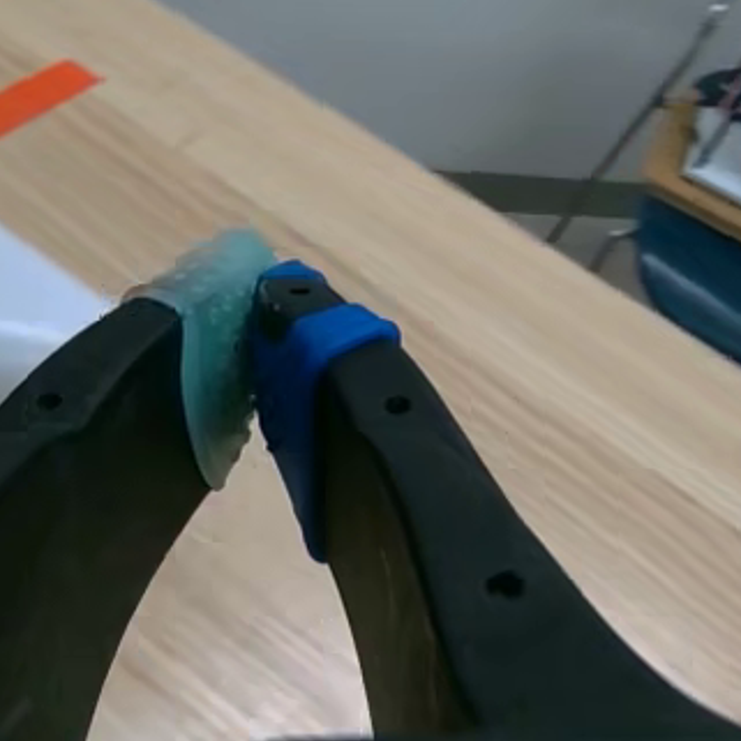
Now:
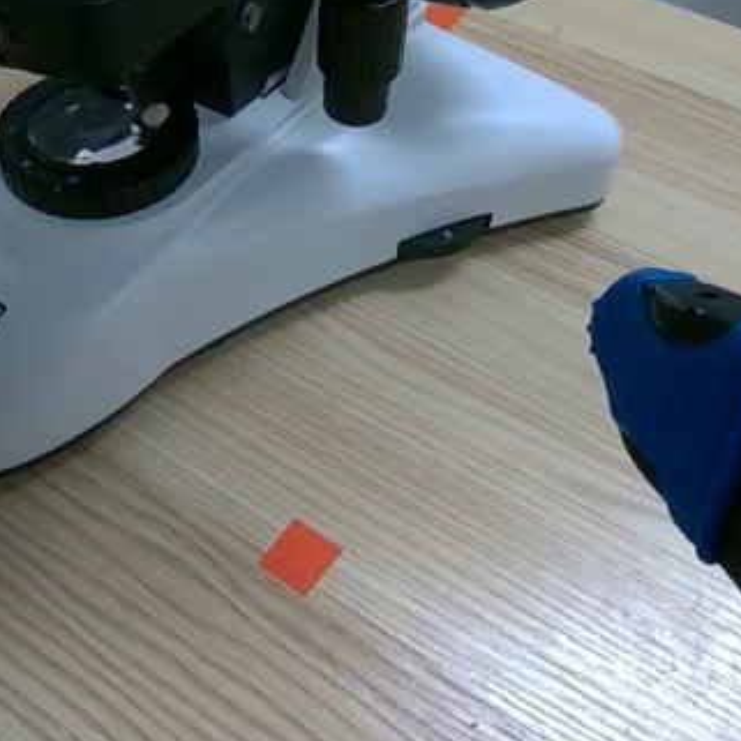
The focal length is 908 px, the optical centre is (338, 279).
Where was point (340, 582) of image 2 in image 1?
out of view
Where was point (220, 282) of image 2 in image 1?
out of view
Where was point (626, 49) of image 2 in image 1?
[267, 182]
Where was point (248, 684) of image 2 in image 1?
out of view
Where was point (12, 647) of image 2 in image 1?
out of view
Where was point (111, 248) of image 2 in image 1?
out of view
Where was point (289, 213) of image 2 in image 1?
out of view
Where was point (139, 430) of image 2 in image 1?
out of view
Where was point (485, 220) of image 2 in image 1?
out of view
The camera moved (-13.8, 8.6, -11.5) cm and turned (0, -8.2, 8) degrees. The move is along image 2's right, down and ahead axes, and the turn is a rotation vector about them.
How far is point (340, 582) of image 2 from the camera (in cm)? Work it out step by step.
In image 1: out of view, so can't triangulate
Depth ~ 28.3 cm
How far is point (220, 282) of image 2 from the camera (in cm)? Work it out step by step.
In image 1: out of view, so can't triangulate
Depth ~ 30.6 cm
